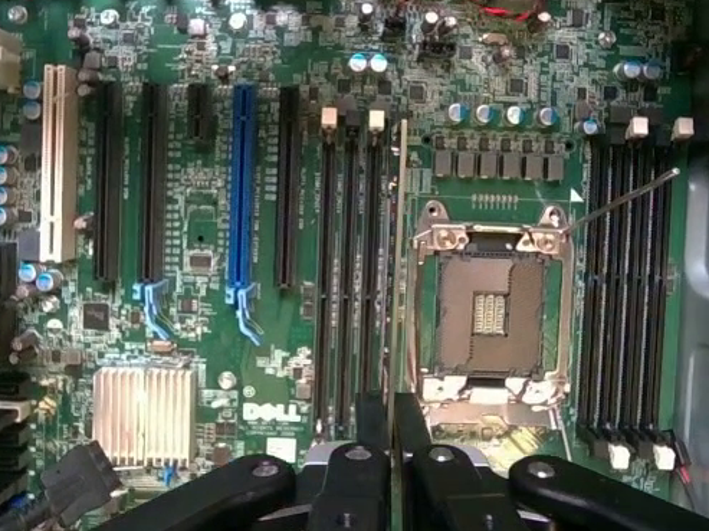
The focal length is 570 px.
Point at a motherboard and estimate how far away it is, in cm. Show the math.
Location: (275, 212)
Edge pixels: (14, 244), (681, 223)
Size in pixels = √((681 - 14)² + (244 - 223)²) = 667 px
True size ≈ 30.9 cm
Depth = focal length · true size / size in pixels = 570 · 30.9 / 667 = 26.4 cm
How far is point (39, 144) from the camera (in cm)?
25.7
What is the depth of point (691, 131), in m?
0.243
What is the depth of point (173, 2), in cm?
25.8
